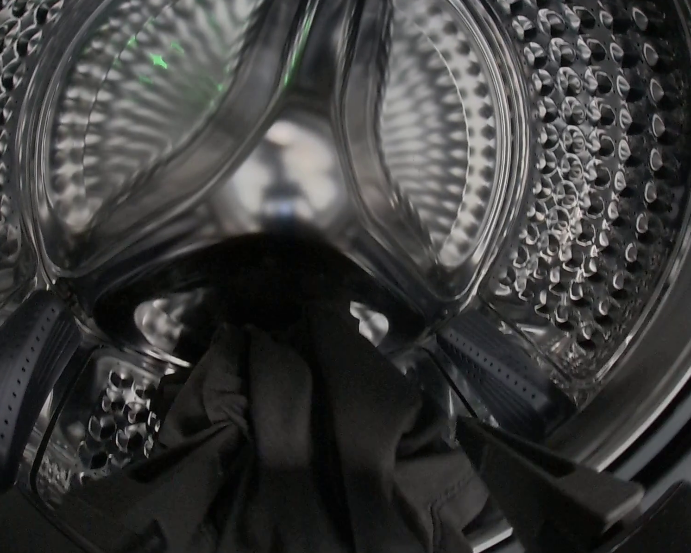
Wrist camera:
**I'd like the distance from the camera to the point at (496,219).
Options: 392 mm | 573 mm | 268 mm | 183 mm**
268 mm

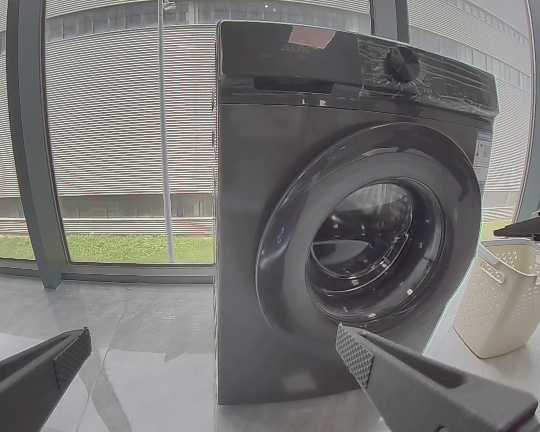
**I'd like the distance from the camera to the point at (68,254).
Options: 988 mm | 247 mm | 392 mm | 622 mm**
988 mm

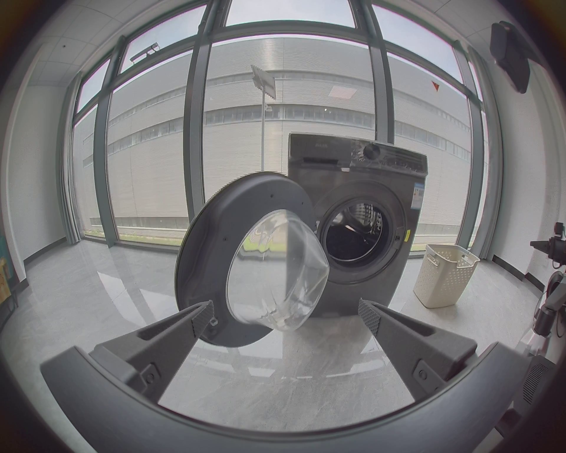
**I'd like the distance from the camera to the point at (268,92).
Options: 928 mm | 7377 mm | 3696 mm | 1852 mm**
928 mm

